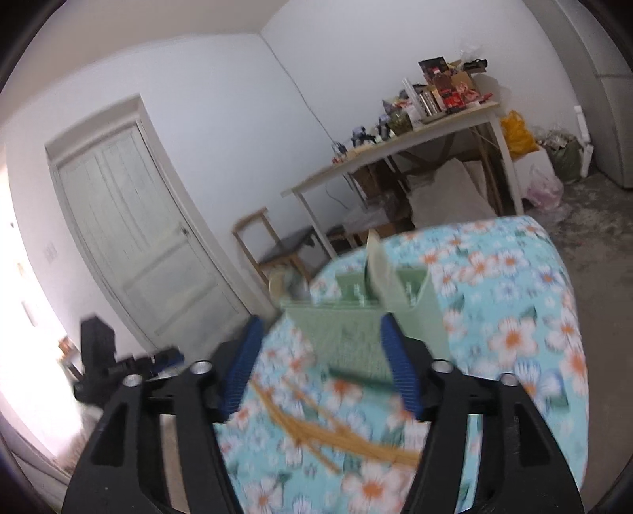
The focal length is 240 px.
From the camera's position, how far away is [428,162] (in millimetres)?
1648

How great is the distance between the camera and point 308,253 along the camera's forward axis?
206.5cm

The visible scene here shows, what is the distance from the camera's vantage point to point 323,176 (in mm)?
1150

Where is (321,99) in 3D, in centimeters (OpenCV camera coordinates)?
(-2.7, -167.3, 213.2)

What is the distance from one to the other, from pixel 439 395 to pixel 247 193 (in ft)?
6.057

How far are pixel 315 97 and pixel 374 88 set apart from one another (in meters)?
0.682

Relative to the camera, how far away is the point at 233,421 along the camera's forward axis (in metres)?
0.317

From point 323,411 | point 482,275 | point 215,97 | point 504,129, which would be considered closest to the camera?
point 323,411

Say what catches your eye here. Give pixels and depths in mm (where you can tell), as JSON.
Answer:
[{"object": "wooden chair", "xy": [277, 245]}, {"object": "floral-clothed table", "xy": [506, 300], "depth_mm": 249}, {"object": "white side table", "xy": [407, 141], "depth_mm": 807}, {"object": "closed door", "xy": [130, 221], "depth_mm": 1293}, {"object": "pale green perforated utensil holder", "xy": [348, 327], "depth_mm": 235}]

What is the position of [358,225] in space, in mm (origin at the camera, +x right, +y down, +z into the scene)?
(204, -199, 1396)

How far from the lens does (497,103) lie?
19.56 inches

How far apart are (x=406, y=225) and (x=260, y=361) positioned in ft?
3.886

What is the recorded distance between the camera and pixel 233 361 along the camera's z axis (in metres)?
0.078

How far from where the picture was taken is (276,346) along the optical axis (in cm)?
43.6

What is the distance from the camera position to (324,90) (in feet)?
6.713

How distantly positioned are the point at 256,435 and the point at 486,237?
1.632 ft

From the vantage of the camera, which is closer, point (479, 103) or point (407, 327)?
point (407, 327)

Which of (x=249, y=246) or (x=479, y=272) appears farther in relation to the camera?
(x=249, y=246)
